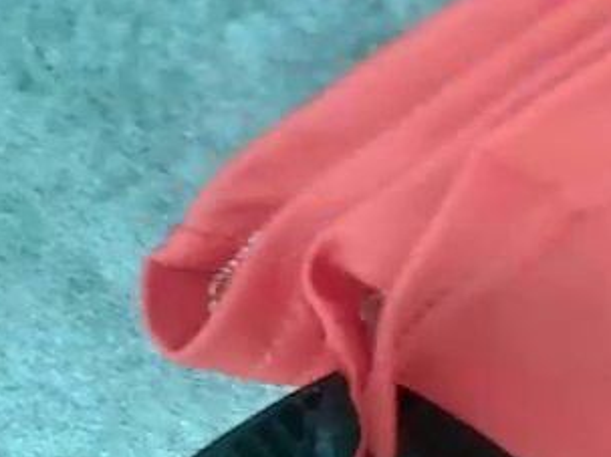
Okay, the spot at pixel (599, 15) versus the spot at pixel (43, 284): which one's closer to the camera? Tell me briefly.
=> The spot at pixel (599, 15), it seems.
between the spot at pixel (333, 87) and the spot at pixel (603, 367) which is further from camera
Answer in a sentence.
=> The spot at pixel (603, 367) is deeper.
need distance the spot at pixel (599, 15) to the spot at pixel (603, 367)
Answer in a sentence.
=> The distance is about 6.0 cm.
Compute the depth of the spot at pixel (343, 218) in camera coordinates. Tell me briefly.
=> Estimated at 12.6 cm.
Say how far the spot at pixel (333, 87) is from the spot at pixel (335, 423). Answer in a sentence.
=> They're about 4.4 cm apart.
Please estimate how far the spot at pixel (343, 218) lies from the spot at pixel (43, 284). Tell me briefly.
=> 5.4 cm
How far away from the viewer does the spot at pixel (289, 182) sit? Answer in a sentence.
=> It's roughly 12.5 cm from the lens.
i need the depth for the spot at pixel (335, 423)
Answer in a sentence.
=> I'd say 12.0 cm.
